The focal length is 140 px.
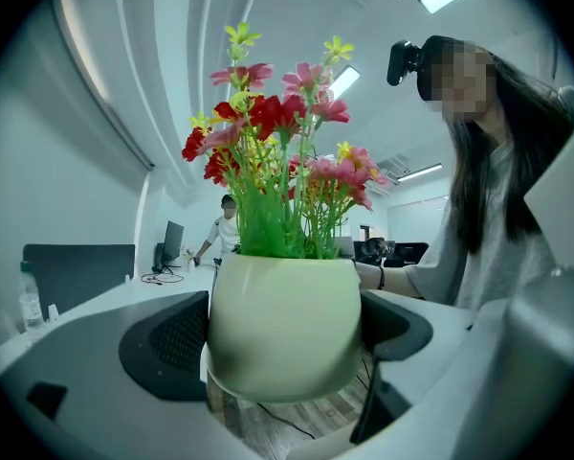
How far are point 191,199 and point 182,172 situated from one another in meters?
0.513

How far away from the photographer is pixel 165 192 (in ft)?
4.135

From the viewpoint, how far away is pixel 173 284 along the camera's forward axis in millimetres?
873

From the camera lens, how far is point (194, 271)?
1.311m

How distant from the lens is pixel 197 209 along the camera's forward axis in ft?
6.758

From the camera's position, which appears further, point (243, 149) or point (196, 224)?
point (196, 224)

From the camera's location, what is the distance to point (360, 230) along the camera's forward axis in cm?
330.4

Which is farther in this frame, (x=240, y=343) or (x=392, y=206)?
(x=392, y=206)

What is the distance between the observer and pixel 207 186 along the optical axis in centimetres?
213.7

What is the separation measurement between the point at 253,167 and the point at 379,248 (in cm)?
143.2

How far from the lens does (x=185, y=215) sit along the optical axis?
197.1cm

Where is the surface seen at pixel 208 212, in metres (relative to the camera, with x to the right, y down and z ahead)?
(-1.258, -0.275, 2.127)

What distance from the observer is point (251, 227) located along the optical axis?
7.7 centimetres

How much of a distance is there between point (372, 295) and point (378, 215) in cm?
442.4

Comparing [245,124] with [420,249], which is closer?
[245,124]

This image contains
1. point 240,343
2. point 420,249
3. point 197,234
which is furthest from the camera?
point 197,234

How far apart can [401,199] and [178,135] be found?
4.801m

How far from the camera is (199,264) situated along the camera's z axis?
1585 millimetres

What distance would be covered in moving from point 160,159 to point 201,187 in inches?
39.29

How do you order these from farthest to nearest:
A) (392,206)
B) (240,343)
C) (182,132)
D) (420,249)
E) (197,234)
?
(392,206)
(197,234)
(182,132)
(420,249)
(240,343)

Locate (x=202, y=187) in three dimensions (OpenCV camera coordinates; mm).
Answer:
(-1382, -686, 2104)

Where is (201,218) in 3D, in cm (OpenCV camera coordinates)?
(-134.6, -16.5, 207.7)
